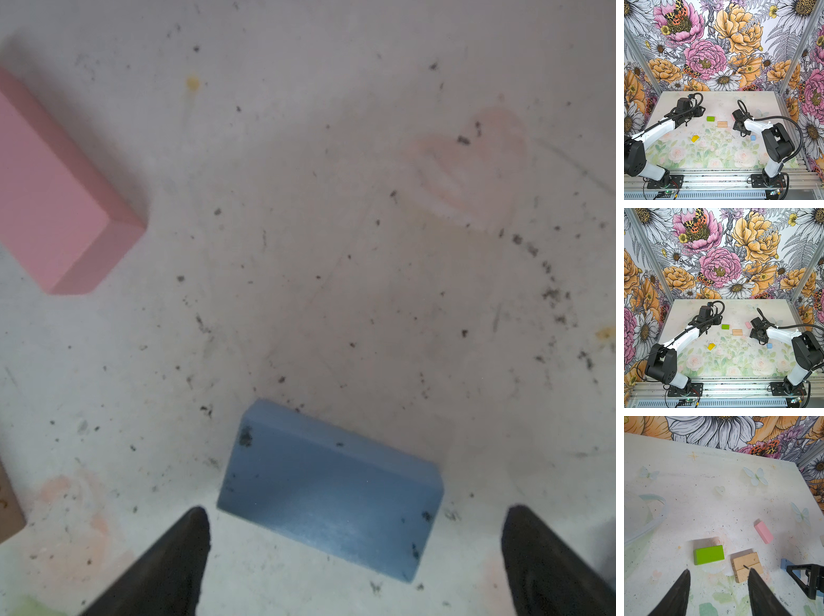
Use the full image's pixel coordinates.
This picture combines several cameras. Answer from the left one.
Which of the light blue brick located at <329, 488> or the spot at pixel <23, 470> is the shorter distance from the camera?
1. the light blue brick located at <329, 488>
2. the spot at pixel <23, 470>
1
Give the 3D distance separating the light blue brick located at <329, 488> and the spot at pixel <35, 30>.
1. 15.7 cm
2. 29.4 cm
1
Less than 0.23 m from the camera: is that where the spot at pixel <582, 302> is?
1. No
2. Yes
2
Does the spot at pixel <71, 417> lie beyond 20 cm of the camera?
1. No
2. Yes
1
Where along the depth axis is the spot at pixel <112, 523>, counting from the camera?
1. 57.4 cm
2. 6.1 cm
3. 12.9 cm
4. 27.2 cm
3
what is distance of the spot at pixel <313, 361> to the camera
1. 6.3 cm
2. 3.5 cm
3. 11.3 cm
3
